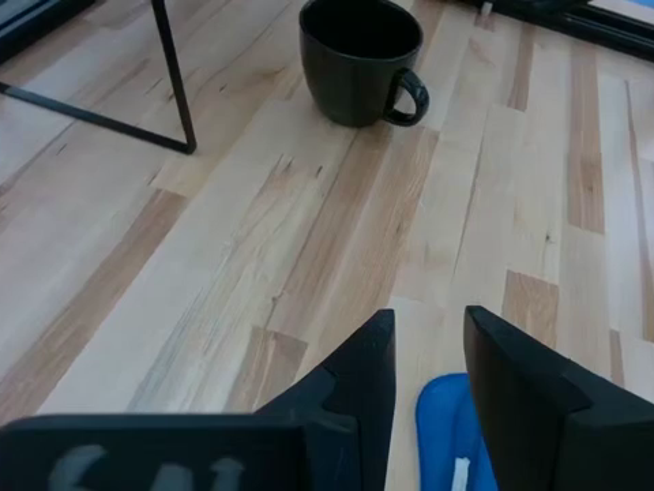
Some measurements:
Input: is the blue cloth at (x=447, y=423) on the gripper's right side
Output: Yes
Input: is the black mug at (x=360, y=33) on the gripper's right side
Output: No
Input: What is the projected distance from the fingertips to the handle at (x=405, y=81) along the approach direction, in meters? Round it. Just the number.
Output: 0.32
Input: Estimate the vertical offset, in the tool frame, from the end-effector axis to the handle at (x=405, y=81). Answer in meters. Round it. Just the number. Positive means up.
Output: 0.06
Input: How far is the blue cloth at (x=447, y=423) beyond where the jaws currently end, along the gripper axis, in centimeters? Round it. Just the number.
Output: 13
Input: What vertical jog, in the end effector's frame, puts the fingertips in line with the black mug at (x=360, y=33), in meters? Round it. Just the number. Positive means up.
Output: 0.11
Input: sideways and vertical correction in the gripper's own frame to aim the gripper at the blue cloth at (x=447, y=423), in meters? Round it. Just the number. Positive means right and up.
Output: (0.03, -0.15)
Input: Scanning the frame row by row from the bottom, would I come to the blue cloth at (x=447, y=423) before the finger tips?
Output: Yes
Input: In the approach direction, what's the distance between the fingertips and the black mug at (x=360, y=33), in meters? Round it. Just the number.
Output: 0.39
